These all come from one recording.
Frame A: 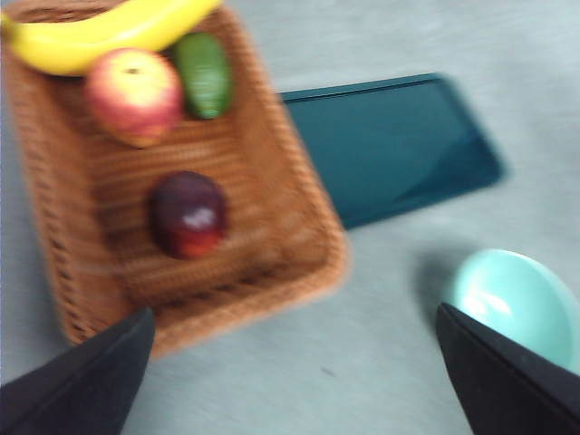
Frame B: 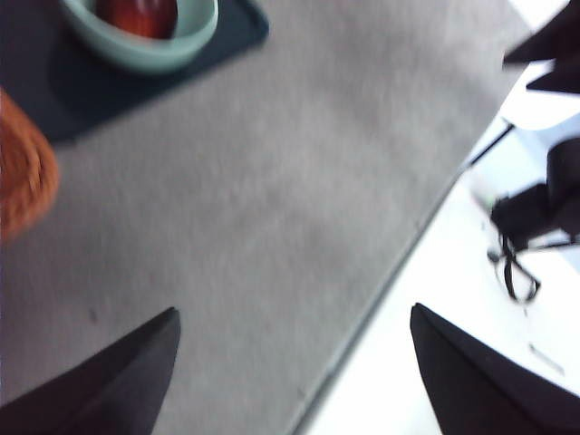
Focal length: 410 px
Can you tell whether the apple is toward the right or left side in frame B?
left
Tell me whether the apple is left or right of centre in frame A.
left
